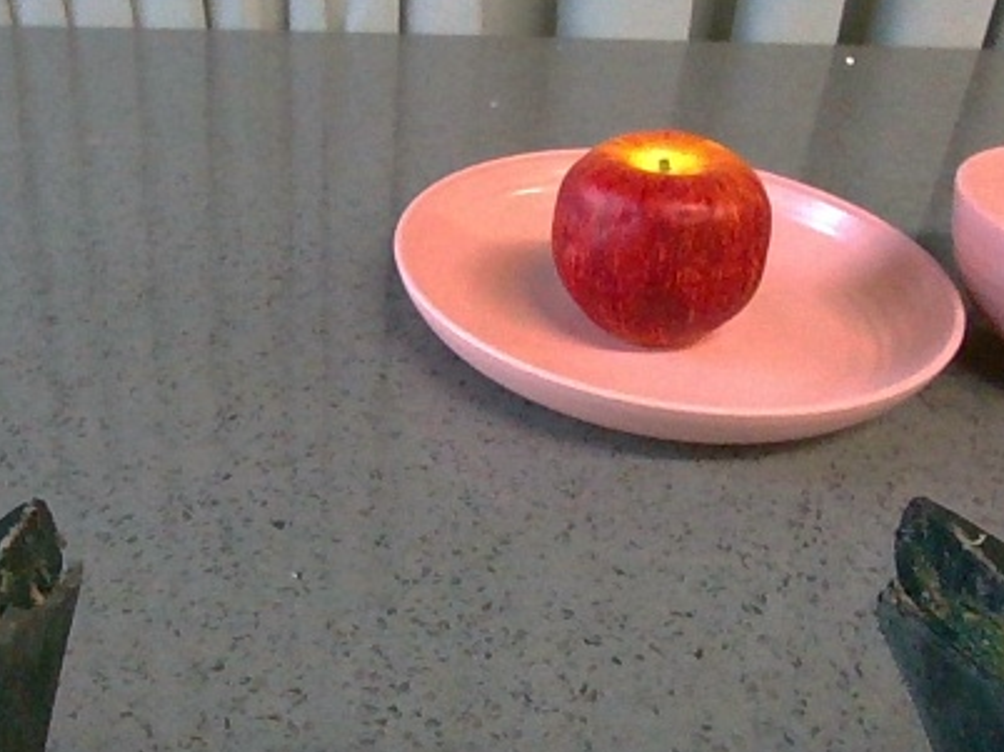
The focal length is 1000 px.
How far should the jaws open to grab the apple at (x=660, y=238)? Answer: 2.7 in
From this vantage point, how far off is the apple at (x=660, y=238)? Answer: 12.1 in
